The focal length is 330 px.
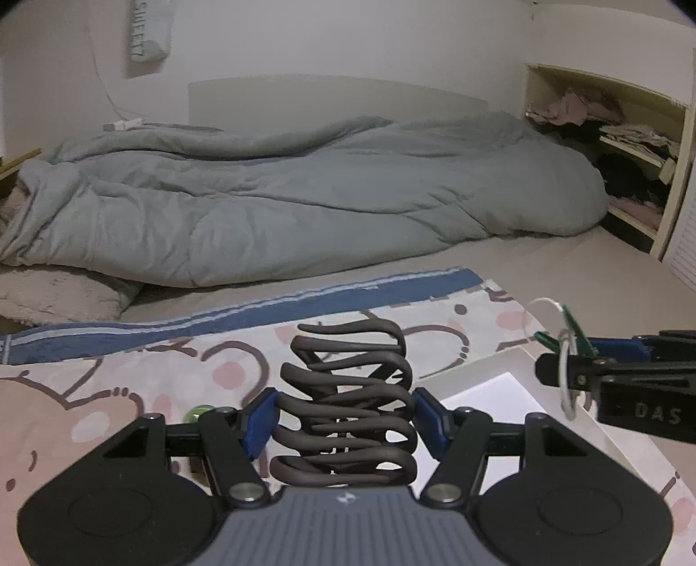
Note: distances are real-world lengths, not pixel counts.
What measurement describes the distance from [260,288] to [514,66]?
147.8 centimetres

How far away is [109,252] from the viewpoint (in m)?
0.472

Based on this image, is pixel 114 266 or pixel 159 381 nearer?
pixel 159 381

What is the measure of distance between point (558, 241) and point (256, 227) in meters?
0.877

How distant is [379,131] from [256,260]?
2.043 ft

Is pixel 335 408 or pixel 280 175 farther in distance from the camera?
pixel 280 175

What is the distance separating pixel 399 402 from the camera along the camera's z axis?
0.426 feet

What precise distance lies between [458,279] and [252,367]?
1.433ft

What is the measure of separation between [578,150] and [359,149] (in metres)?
0.986

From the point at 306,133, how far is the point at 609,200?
45.73 inches

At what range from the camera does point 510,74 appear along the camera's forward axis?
1.175 m

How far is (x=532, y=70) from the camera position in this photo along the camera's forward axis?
116.3 centimetres

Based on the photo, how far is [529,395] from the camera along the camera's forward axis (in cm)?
40.5

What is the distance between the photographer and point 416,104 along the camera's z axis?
1121 mm

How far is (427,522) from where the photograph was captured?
0.157 feet

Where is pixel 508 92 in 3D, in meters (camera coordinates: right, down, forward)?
(0.728, -0.893, 1.229)

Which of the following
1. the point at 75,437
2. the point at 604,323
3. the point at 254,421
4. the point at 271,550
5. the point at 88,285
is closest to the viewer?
the point at 271,550

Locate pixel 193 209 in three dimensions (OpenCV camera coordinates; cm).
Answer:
(-30.8, -15.4, 61.1)

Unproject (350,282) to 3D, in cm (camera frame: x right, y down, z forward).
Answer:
(0.5, -0.1, 64.9)

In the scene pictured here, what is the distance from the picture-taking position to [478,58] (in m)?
1.099

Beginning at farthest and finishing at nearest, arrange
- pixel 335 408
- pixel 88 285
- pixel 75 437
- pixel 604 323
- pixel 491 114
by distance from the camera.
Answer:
pixel 491 114 → pixel 604 323 → pixel 88 285 → pixel 75 437 → pixel 335 408

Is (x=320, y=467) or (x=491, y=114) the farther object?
(x=491, y=114)

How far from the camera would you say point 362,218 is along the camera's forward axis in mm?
698
